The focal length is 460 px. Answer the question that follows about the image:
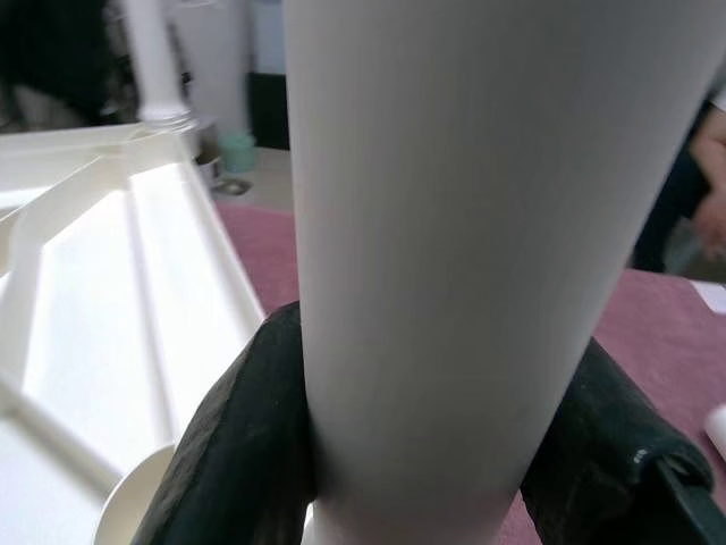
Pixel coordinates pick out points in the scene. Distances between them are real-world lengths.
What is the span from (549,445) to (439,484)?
0.052ft

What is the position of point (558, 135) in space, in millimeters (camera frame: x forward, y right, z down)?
(42, 18, -12)

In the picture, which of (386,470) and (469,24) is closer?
(469,24)

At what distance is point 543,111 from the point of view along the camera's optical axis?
0.133 feet

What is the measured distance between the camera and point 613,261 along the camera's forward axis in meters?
0.052

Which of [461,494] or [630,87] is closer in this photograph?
[630,87]

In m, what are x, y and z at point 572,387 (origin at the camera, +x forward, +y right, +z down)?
(0.062, 0.028, 0.016)

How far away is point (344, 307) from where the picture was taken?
5.2cm

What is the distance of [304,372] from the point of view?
0.205ft

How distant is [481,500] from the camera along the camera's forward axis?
2.58 inches

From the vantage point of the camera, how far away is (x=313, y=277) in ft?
0.177

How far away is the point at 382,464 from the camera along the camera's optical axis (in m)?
0.060

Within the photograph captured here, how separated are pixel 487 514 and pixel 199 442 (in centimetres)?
4.5

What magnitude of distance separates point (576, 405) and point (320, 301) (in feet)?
0.118

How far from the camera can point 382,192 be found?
0.046m

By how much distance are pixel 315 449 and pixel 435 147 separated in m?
0.045

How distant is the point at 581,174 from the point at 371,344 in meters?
0.028

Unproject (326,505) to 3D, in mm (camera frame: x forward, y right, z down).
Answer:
(73, -6, 38)

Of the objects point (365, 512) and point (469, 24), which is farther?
point (365, 512)

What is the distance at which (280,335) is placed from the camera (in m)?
0.065

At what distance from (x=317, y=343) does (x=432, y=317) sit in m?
0.016
